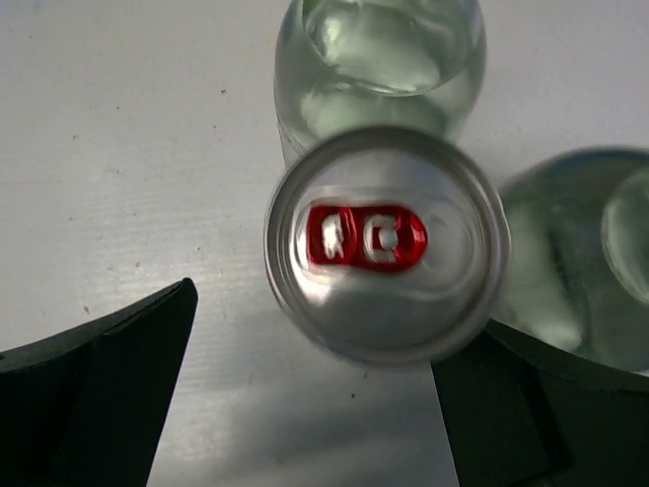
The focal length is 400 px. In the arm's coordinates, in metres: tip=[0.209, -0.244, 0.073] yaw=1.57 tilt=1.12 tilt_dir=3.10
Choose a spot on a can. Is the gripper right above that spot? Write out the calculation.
Can: pixel (386, 232)
Spot straight below the gripper: (307, 293)
Offset right in the image ≈ 0.013 m
Offset up in the image ≈ 0.004 m
Image right, in the arm's axes = (cos(yaw), sin(yaw)) = (cos(1.57), sin(1.57)) = (0.001, 1.000)
Image up, in the arm's axes = (-sin(yaw), cos(yaw)) = (-1.000, 0.001)
Move = offset right × image right + offset up × image up = 0.013 × (0.001, 1.000) + 0.004 × (-1.000, 0.001) = (-0.004, 0.013) m
New position = tip + move = (0.209, -0.244) + (-0.004, 0.013) = (0.205, -0.231) m
Length of the move = √((-0.004)² + 0.013²) = 0.014 m
Lined up (within 0.02 m)? 0.014 < 0.02, so yes
